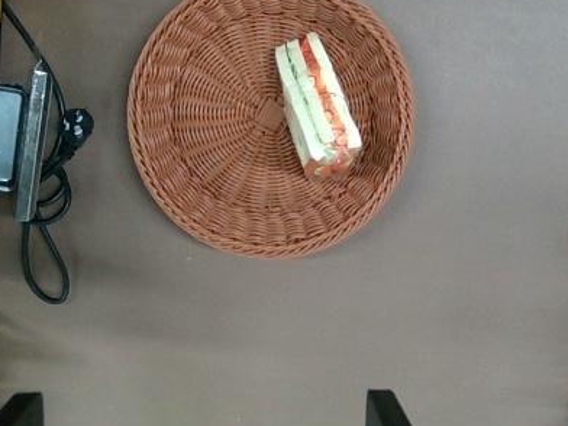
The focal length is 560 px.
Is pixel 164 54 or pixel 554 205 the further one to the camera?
pixel 554 205

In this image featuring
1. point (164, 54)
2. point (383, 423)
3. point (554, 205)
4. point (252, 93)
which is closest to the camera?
point (383, 423)

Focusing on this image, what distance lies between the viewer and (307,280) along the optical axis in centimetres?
66.3

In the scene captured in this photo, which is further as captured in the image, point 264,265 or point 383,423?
point 264,265

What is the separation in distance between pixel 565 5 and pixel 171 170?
46.5 centimetres

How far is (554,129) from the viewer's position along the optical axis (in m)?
0.627

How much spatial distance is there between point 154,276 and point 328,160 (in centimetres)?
26.8

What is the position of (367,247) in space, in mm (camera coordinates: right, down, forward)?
(96, 39, 655)

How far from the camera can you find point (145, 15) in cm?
59.8

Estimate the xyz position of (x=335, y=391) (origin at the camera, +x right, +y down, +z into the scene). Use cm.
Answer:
(6.2, 21.5, 69.3)

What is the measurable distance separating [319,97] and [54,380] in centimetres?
47.0

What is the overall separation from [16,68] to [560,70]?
603 mm

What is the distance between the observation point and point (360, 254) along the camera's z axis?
656mm

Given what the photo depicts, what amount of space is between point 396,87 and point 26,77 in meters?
0.403

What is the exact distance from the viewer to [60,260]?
64.8 cm

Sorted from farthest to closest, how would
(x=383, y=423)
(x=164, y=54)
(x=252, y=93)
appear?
(x=252, y=93), (x=164, y=54), (x=383, y=423)

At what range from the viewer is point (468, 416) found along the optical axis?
70.0 cm

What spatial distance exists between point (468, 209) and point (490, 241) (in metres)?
0.047

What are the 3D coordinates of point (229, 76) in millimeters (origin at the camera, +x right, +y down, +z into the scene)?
(-59, -148, 599)

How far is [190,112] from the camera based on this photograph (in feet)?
1.982

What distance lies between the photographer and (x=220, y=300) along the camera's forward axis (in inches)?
26.32

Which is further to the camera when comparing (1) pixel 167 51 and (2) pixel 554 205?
(2) pixel 554 205

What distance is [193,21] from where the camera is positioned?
22.17 inches
